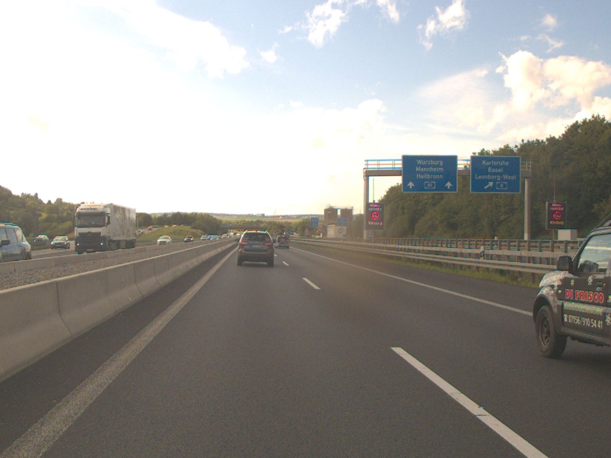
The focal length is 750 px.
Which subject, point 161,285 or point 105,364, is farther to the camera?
point 161,285

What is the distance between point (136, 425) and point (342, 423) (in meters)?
1.67

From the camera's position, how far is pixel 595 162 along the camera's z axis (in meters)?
72.4

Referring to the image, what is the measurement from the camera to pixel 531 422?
6393mm

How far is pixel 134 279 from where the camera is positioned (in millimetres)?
17142

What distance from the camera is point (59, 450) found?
5172 mm

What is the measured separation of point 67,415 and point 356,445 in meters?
2.49

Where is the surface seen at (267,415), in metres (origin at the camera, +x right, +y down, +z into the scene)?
(-0.32, 1.52, 6.38)

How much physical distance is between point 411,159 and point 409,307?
5866 centimetres

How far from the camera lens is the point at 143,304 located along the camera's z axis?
52.5 ft

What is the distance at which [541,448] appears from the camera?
551cm

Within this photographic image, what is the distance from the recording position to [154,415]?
6.30 meters

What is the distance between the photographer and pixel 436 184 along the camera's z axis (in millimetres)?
74414

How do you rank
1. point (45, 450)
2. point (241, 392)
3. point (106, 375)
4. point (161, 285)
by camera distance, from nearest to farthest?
1. point (45, 450)
2. point (241, 392)
3. point (106, 375)
4. point (161, 285)

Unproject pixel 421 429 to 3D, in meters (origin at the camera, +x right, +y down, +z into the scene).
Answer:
(0.92, 1.53, 6.00)

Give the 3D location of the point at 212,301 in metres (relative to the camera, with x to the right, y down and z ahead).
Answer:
(-2.14, 1.58, 17.13)

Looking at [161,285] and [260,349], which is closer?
[260,349]

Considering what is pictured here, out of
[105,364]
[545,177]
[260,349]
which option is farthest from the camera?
[545,177]

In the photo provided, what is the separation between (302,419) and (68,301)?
5.66 m

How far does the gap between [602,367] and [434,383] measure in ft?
7.47

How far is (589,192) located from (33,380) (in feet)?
234

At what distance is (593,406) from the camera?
703cm

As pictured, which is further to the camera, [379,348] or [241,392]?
[379,348]
